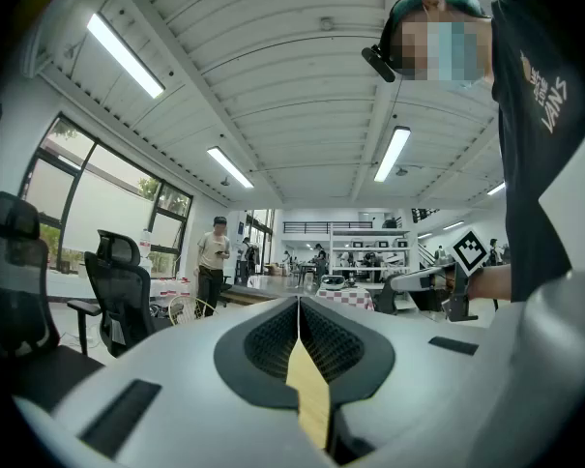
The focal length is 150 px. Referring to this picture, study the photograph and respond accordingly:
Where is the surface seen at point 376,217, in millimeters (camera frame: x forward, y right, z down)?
(4980, 3163, -626)

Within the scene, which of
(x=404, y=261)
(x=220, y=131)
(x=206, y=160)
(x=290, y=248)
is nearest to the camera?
(x=220, y=131)

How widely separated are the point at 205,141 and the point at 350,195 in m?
3.82

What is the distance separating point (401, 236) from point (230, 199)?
5459 mm

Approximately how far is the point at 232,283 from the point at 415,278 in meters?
4.91

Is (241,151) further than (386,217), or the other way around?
(386,217)

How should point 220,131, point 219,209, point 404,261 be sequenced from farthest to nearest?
point 219,209
point 404,261
point 220,131

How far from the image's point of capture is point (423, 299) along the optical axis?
0.23 metres

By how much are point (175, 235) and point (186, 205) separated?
889 mm

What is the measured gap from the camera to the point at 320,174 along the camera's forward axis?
3137 mm

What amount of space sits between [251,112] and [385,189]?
11.830 feet

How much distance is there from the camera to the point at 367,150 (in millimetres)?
2066

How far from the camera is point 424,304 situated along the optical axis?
0.23 m

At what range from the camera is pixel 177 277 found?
3081mm

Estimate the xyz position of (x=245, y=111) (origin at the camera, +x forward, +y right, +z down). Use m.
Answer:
(1.627, -0.683, -1.705)

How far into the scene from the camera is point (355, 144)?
2.12m

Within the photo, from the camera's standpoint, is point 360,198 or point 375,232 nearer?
point 375,232

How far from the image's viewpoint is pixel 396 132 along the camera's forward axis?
1332mm

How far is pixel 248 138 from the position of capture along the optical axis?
2162 mm

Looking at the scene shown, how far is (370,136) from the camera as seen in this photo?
1796 mm

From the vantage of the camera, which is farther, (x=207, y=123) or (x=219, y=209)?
(x=219, y=209)

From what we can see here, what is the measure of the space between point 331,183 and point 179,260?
14.828 feet

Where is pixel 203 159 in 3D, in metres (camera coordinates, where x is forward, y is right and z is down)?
(2.656, -1.922, -1.588)
